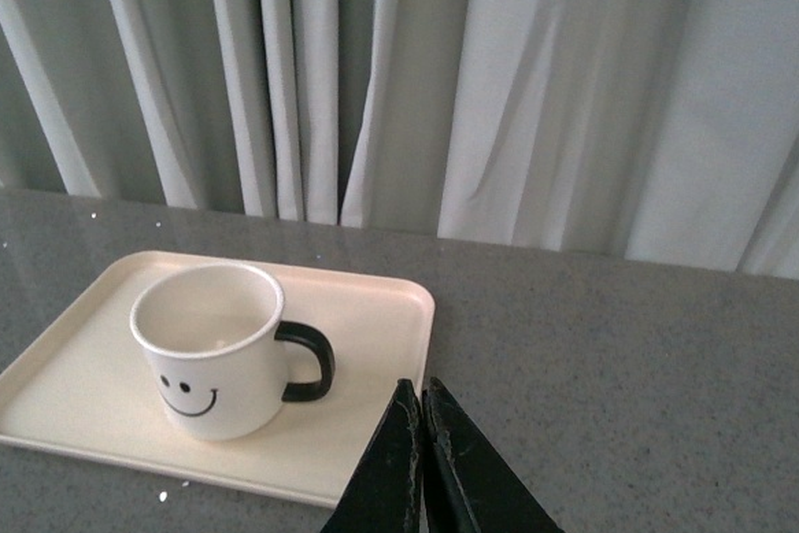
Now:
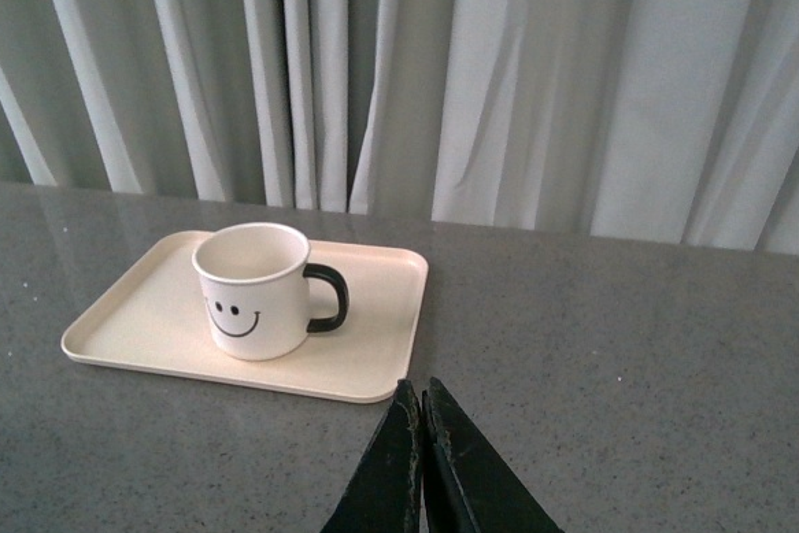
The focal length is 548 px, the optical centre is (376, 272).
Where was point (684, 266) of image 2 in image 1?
[741, 302]
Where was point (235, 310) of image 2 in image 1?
[185, 387]
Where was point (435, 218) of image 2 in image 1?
[442, 234]
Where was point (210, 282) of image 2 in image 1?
[152, 354]
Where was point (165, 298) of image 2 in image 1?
[113, 343]
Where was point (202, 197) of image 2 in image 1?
[170, 203]
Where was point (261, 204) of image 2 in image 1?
[238, 213]
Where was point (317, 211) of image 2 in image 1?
[303, 223]
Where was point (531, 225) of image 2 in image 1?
[556, 244]
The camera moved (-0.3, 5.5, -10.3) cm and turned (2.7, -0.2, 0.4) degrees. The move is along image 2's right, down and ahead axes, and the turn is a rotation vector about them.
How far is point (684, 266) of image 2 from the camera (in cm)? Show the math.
In image 1: (741, 302)
Lens distortion: small
Corrected for the turn = (741, 302) rotated by (-2.7, 0.2, -0.4) degrees = (745, 326)
Disparity in x = 745 - 684 = 61 px
Pixels from centre = 745 - 376 = 369 px
Depth = (focal length * move right - pixels from centre * move ahead) / disparity = (548 * (-0.3) - 369 * (-10.3)) / 61 = (-164.4 - (-3800.7)) / 61 = 3636.3 / 61 = 59.6 cm
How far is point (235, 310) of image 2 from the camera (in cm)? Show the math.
In image 1: (185, 387)
Lens distortion: small
Corrected for the turn = (185, 387) rotated by (-2.7, 0.2, -0.4) degrees = (186, 415)
Disparity in y = 415 - 310 = 105 px
Pixels from centre = 415 - 272 = 143 px
Depth = (focal length * move down - pixels from centre * move ahead) / disparity = (548 * 5.5 - 143 * (-10.3)) / 105 = (3014 - (-1472.9)) / 105 = 4486.9 / 105 = 42.7 cm
